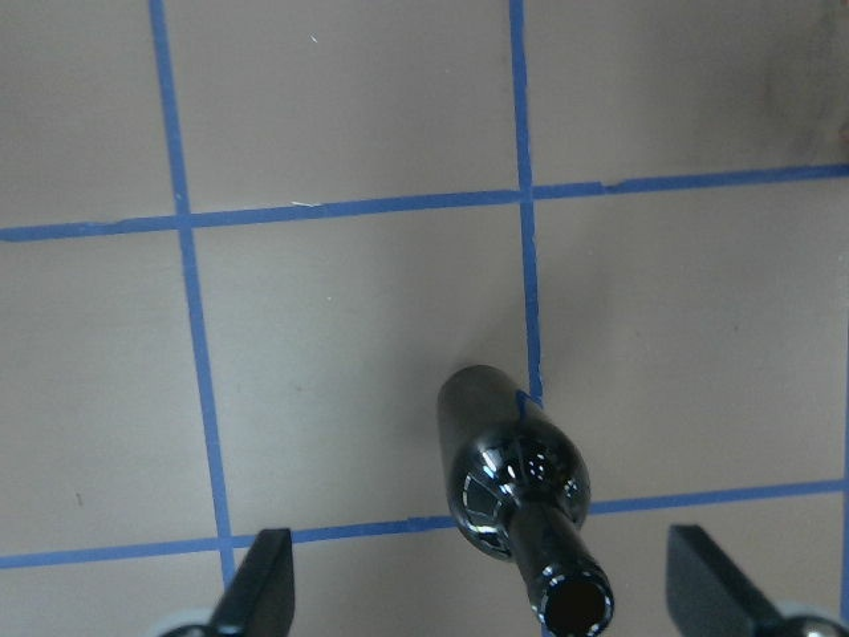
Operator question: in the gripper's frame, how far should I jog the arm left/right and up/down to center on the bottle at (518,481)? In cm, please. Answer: right: 2.9cm; down: 2.9cm
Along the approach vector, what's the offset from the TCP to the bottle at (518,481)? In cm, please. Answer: approx. 12.0cm
